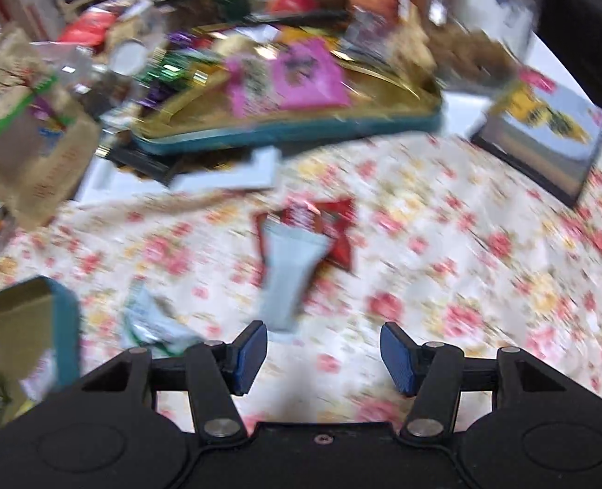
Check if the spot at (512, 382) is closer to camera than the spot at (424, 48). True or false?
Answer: True.
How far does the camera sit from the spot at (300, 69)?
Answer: Roughly 29.5 cm.
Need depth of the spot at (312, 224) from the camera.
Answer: Roughly 24.9 cm.
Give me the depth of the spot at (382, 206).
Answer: Roughly 28.2 cm.
